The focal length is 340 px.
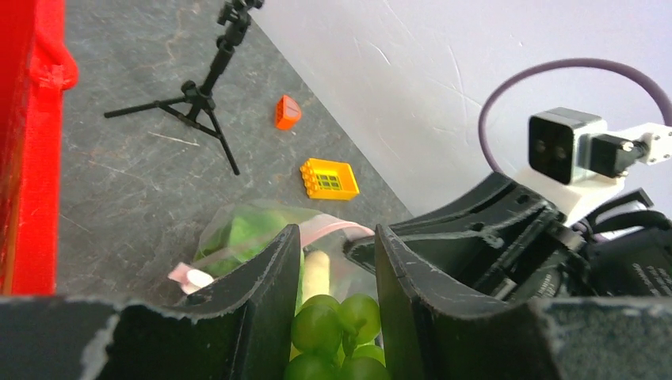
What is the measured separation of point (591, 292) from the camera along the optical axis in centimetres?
24.2

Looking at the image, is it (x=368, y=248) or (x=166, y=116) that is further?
(x=166, y=116)

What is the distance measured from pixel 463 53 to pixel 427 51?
2.74 inches

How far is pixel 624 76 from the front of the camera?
534mm

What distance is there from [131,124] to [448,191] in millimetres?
603

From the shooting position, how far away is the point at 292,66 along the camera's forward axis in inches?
32.56

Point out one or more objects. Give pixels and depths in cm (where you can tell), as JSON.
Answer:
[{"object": "cream-white vegetable", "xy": [317, 269]}, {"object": "pale pink zipper", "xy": [326, 229], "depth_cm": 20.0}]

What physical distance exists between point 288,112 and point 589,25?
1.685ft

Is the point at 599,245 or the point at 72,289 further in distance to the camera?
the point at 72,289

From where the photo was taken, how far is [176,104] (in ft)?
1.671

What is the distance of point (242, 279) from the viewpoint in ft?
0.294

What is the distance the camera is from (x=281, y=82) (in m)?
0.729

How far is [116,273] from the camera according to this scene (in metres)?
0.365

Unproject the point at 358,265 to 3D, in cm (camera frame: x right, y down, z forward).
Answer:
(1.1, 4.6, 21.1)

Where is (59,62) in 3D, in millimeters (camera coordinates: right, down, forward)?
(-157, -72, 188)

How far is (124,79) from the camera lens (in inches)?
19.37

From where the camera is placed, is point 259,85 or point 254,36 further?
point 254,36

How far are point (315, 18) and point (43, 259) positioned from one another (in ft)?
2.414
